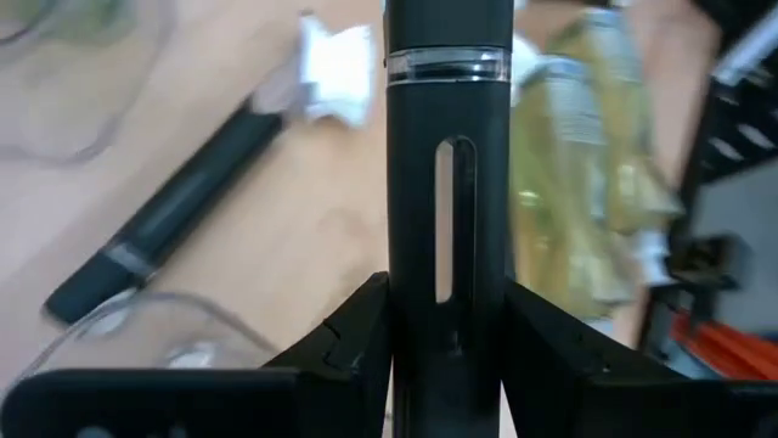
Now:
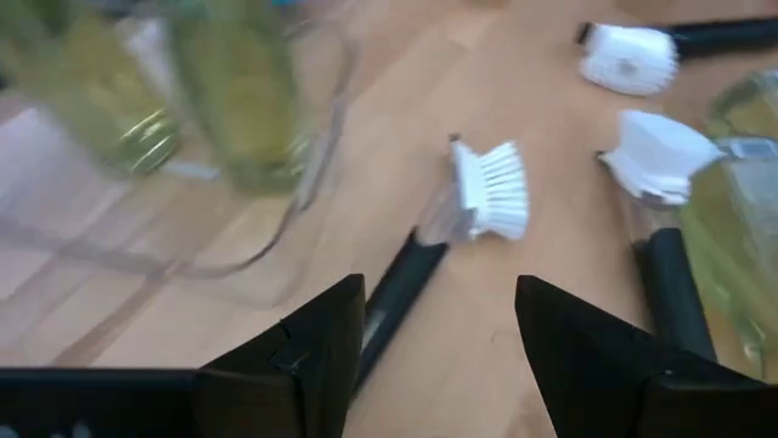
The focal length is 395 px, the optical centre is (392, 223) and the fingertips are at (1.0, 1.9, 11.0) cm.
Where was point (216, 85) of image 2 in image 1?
out of view
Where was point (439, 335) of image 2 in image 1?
[268, 210]
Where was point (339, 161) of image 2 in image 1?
[174, 16]
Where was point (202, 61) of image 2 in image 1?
out of view
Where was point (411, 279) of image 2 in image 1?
[239, 146]
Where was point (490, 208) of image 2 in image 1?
[332, 86]
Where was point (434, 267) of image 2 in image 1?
[267, 141]
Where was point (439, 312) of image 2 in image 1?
[270, 188]
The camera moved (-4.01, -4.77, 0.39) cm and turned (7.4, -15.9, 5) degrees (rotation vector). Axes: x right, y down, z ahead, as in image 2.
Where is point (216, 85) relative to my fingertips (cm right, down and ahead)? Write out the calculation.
In image 1: out of view, so can't triangulate
Estimated depth: about 21.9 cm
Right of the camera = (x - centre x) * depth / focal length = (216 - 392) * 21.9 / 395 = -9.8 cm
Down from the camera = (y - centre y) * depth / focal length = (85 - 223) * 21.9 / 395 = -7.7 cm
From the fingertips = (right, down, depth) - fingertips = (-9.8, -7.7, 21.9) - (1.0, 1.9, 11.0) = (-10.8, -9.6, 10.9) cm
Between the fingers? no
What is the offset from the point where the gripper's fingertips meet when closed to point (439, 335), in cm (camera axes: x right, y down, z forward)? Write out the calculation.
In image 1: (268, 210)
Lens distortion: small
Without the rotation = (268, 210) rotated by (-7.4, 15.9, -5) degrees = (383, 267)
Disparity in y = 267 - 335 = -68 px
Pixels from centre = 267 - 223 = 44 px
Depth = (focal length * move down - pixels from centre * move ahead) / disparity = (395 * (-4.77) - 44 * 0.39) / (-68) = (-1884.15 - 17.16) / (-68) = -1901.31 / (-68) = 28.0 cm
Right of the camera = (x - centre x) * depth / focal length = (439 - 392) * 28.0 / 395 = 3.3 cm
Down from the camera = (y - centre y) * depth / focal length = (335 - 223) * 28.0 / 395 = 7.9 cm
From the fingertips = (right, down, depth) - fingertips = (3.3, 7.9, 28.0) - (1.0, 1.9, 11.0) = (2.3, 6.0, 17.0) cm
Between the fingers? no
